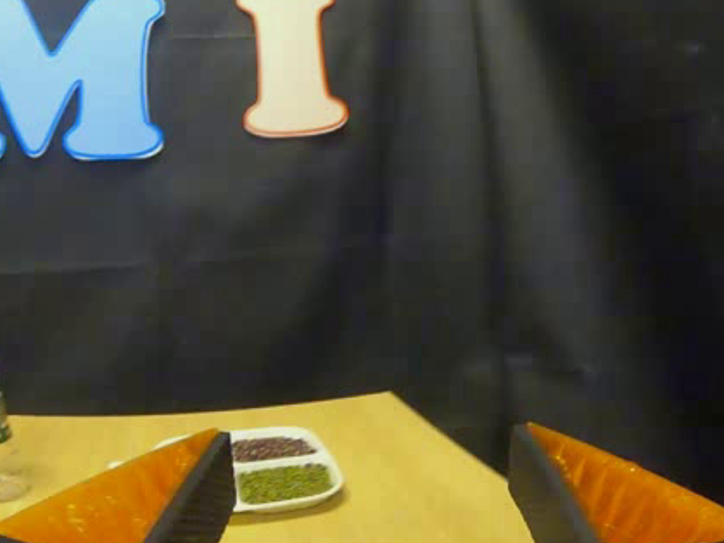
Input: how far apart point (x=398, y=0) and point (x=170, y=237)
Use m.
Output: 0.573 meters.
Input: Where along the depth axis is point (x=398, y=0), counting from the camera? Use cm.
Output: 84.3 centimeters.
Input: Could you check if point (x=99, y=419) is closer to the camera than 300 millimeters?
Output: No.
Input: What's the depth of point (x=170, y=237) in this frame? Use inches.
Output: 29.9 inches.
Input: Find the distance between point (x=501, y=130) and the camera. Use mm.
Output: 767 millimeters.
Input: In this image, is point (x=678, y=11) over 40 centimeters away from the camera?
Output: Yes.
